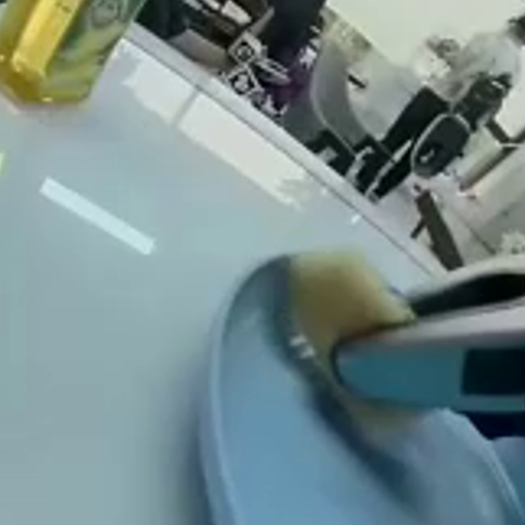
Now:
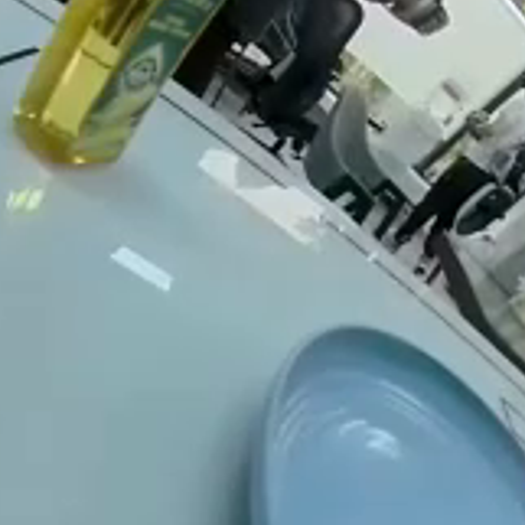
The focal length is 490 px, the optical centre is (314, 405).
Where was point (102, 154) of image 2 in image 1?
[70, 93]
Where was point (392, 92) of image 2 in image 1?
[375, 50]
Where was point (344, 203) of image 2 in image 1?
[325, 159]
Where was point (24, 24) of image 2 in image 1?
out of view
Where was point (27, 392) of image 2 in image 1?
out of view
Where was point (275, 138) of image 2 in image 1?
[253, 90]
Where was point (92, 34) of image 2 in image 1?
out of view
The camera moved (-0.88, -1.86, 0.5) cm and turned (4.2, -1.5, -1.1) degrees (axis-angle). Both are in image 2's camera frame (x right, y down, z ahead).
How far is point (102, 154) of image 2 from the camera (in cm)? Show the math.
Same point in image 1: (70, 93)
Lens distortion: too large to triangulate
Depth ≈ 21.3 cm
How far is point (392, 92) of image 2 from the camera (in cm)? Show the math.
Same point in image 1: (375, 50)
Lens distortion: too large to triangulate
Depth ≈ 354.2 cm
